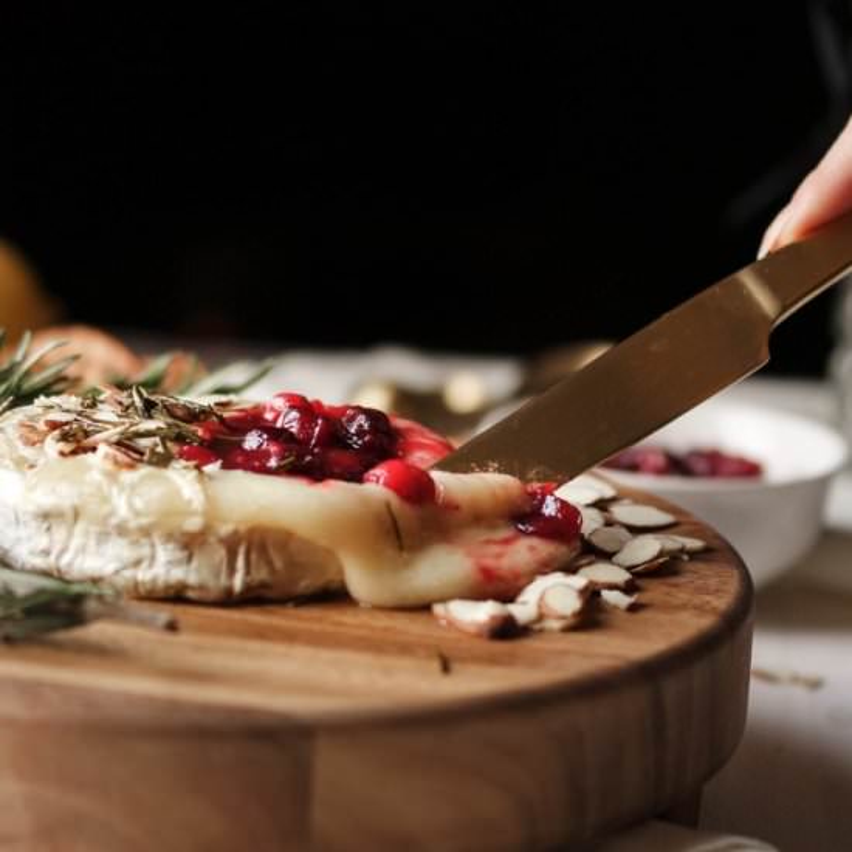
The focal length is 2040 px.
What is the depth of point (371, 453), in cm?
42.0
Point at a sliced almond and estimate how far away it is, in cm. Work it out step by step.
Pixel: (477, 617)
Opposite edges: (432, 609), (516, 625)
Size in the image = √((516 − 432)² + (625 − 609)²) = 86 px
Actual size ≈ 1.6 cm
Depth = focal length × actual size ÷ size in the image = 2040 × 1.6 ÷ 86 = 38.0 cm
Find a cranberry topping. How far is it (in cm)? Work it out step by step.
Pixel: (307, 440)
Opposite edges: (180, 446), (446, 446)
Size in the image = 446 − 180 = 266 px
Actual size ≈ 5.5 cm
Depth = focal length × actual size ÷ size in the image = 2040 × 5.5 ÷ 266 = 42.2 cm
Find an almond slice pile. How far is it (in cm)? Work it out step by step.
Pixel: (587, 570)
Opposite edges: (467, 632), (671, 515)
Size in the image = √((671 − 467)² + (632 − 515)²) = 235 px
Actual size ≈ 4.7 cm
Depth = focal length × actual size ÷ size in the image = 2040 × 4.7 ÷ 235 = 40.8 cm
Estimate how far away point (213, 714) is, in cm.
33.5
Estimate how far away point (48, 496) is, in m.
0.387
